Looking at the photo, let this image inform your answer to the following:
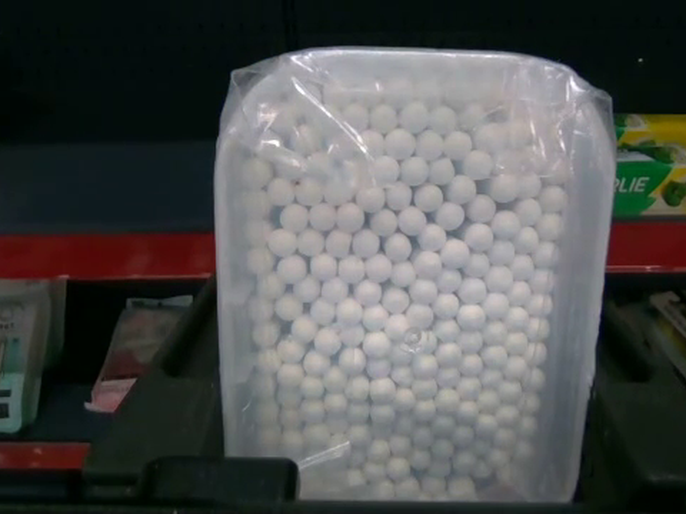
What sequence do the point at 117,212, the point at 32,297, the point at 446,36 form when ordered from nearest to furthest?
the point at 117,212 < the point at 446,36 < the point at 32,297

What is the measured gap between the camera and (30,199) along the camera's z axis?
1.367ft

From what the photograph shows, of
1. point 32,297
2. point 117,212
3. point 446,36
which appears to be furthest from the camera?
point 32,297

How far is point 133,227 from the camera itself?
375 millimetres

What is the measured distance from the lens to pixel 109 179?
0.436 metres

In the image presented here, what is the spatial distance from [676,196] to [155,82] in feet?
1.893

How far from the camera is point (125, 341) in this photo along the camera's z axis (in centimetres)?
78.4

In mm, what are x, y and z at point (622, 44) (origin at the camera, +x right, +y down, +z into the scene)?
(341, -260, 567)

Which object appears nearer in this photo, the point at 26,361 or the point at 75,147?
the point at 75,147

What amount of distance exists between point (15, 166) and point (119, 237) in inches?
7.27

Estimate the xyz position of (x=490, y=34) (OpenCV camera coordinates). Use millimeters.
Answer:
(178, -269, 565)

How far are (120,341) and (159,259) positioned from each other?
0.483m

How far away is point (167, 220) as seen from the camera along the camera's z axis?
15.07 inches

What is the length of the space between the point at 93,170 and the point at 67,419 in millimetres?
472

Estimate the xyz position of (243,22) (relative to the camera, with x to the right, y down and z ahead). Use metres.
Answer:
(-0.121, -0.285, 0.569)

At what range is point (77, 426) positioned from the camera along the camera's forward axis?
720mm

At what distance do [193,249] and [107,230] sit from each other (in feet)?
0.230

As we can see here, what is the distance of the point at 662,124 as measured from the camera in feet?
1.266

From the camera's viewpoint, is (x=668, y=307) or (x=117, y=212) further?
(x=668, y=307)

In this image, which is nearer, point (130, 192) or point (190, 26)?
point (130, 192)

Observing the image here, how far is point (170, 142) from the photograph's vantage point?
490 millimetres

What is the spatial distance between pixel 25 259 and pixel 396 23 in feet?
1.523

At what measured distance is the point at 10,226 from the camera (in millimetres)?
383
